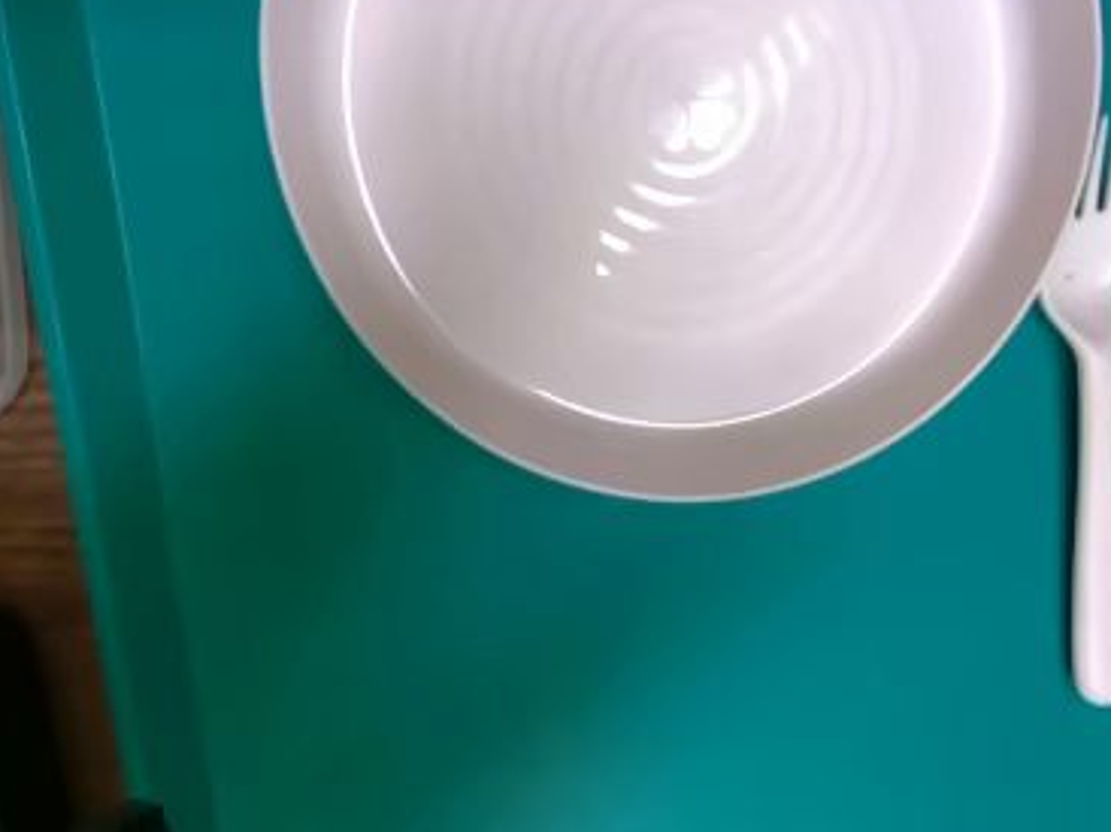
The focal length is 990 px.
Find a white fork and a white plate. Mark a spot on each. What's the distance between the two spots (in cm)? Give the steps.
White fork: pixel (1082, 288), depth ≈ 25.1 cm
White plate: pixel (685, 183), depth ≈ 23.6 cm
Difference in the image plane ≈ 10.4 cm
Depth difference = 25.1 − 23.6 = 1.5 cm
Total distance = √(difference in the image plane² + depth difference²) = √(10.4² + 1.5²) = 10.5 cm
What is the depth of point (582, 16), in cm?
22.5
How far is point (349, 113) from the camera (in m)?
0.221
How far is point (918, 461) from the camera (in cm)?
26.4
